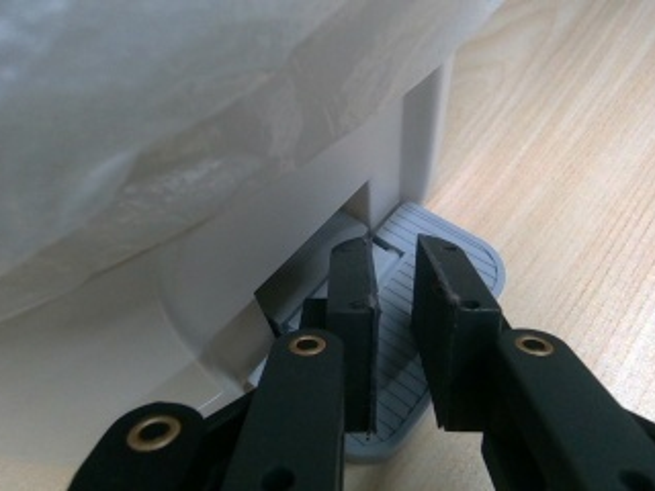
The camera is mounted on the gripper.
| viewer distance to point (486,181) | 14.9 cm |
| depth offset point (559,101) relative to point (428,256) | 8.2 cm |
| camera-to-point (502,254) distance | 13.0 cm |
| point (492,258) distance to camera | 12.2 cm |
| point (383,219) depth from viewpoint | 11.7 cm |
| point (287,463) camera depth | 4.6 cm |
